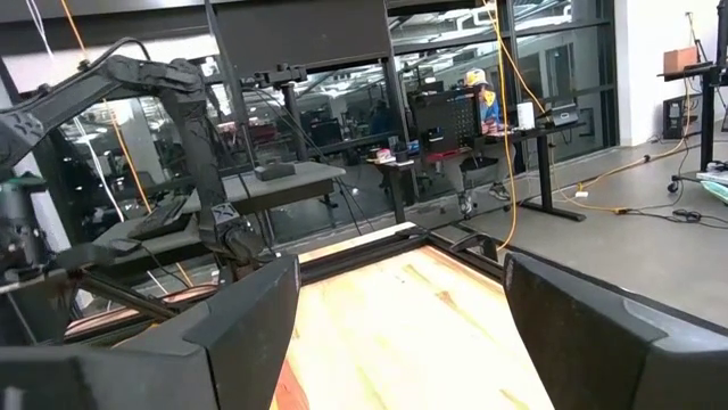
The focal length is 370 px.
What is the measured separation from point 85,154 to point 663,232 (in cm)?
439.2

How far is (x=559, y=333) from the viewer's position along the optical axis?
7.9cm

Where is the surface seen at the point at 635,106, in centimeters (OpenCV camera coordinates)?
(310.2, -114.5, 429.0)

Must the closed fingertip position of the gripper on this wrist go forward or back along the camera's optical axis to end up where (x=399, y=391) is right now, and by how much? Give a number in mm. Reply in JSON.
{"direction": "forward", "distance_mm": 283}

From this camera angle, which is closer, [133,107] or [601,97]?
[133,107]

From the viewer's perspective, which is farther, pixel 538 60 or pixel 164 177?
pixel 538 60

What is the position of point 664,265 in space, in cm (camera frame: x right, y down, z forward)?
(166.1, 35.2, 206.3)

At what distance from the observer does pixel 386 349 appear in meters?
0.466

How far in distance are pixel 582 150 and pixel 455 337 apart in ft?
15.982

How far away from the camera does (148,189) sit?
3156 mm

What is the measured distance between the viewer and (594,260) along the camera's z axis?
89.73 inches

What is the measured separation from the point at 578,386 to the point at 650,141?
564.7cm

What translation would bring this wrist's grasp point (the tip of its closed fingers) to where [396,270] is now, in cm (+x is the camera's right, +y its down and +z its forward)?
(3.6, 10.7, 58.4)

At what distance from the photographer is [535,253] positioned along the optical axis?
8.313 feet

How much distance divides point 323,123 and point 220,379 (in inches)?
137.84

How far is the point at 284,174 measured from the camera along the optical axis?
119.1 cm

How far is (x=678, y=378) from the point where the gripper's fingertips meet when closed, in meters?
0.066

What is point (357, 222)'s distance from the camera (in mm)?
3596

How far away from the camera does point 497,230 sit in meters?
3.047

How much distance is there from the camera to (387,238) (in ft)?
2.705

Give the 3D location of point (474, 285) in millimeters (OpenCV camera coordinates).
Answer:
(163, 129, 581)

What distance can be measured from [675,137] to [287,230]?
15.297 ft

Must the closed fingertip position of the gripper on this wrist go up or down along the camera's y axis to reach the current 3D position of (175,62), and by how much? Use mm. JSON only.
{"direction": "up", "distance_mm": 242}

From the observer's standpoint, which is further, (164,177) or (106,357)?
(164,177)

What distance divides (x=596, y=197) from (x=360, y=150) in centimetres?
220.4

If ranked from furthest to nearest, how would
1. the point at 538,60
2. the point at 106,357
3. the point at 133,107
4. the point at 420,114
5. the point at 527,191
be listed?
the point at 538,60
the point at 527,191
the point at 133,107
the point at 420,114
the point at 106,357

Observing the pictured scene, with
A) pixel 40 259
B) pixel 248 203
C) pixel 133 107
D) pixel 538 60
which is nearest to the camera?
pixel 40 259
